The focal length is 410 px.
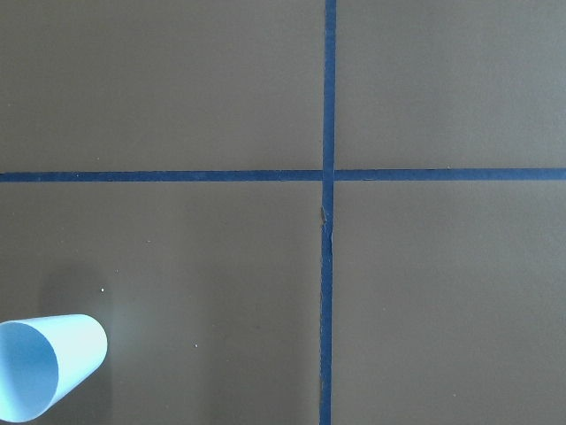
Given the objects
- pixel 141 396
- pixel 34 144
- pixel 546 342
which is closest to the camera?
pixel 546 342

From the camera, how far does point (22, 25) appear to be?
16.45 inches

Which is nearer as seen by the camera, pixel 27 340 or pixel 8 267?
pixel 27 340

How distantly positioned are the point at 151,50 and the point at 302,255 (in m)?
0.246

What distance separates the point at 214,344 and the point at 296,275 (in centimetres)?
10.0

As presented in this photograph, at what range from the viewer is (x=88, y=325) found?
37.0 centimetres

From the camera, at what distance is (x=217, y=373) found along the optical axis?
0.376m

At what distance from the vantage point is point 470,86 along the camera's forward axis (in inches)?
14.08

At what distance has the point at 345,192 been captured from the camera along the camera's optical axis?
36.8 centimetres

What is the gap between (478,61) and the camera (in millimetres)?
358

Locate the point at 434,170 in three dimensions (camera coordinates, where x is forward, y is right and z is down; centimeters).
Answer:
(35.9, 13.2, -3.6)

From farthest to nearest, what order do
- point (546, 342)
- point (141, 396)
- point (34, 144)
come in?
point (34, 144), point (141, 396), point (546, 342)

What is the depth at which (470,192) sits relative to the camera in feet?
1.162

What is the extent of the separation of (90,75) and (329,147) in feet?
0.813

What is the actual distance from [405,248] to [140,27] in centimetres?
32.9

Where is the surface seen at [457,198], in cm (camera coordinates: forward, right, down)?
(35.5, 15.1, -1.1)

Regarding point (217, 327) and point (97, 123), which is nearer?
point (217, 327)

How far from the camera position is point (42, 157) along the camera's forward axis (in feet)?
1.342

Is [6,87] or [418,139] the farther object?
[6,87]

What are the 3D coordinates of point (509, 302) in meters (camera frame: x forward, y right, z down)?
(0.346, 0.191, 0.077)

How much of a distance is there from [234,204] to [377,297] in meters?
0.154

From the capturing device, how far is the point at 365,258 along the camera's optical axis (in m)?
0.363

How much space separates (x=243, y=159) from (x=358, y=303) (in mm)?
167
